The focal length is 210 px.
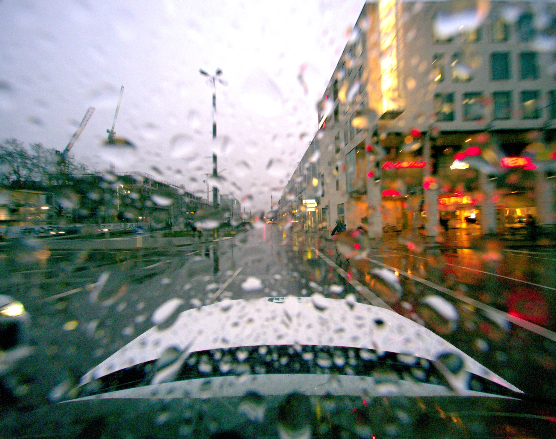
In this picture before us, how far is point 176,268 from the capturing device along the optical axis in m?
13.0

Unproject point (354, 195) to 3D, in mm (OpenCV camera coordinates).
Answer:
(8189, -2505, 23401)

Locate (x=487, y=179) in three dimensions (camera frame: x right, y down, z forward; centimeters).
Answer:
(1830, -343, 1851)

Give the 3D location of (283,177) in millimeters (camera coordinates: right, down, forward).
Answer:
(261, -5822, 29828)

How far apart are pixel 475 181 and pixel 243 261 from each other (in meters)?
26.2

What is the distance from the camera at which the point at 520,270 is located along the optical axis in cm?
605

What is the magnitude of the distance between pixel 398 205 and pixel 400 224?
2.31 metres

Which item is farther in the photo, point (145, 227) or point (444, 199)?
point (444, 199)

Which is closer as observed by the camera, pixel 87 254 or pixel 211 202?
pixel 87 254

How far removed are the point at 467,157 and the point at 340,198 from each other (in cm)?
1346

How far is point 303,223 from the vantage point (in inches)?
1190

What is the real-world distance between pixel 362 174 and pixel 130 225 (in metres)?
20.4

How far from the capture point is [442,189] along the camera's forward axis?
2210 cm

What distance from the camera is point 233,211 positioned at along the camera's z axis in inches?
2541

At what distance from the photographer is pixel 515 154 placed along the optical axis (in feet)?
71.8

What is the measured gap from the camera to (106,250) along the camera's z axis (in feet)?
38.2

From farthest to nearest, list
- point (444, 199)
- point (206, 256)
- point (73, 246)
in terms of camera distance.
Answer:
point (444, 199) > point (206, 256) > point (73, 246)

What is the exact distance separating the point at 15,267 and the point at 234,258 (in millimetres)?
24376

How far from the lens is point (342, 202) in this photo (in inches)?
1008

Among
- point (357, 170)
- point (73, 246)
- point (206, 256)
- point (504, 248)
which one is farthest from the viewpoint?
point (357, 170)

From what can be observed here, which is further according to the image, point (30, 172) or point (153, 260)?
point (30, 172)

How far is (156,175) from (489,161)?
2673cm

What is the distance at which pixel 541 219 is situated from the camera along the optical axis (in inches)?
738
